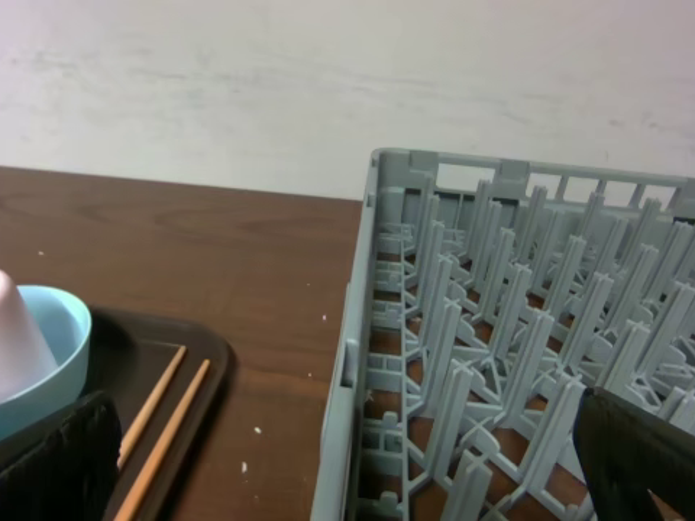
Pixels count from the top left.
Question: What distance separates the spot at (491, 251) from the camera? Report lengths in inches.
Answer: 18.4

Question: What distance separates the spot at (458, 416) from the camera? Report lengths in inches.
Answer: 9.4

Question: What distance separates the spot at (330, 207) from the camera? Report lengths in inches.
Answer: 23.2

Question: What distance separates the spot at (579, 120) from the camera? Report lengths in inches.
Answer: 21.7

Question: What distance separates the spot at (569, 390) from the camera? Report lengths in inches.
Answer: 9.0

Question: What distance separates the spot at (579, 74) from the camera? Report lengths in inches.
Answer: 20.8

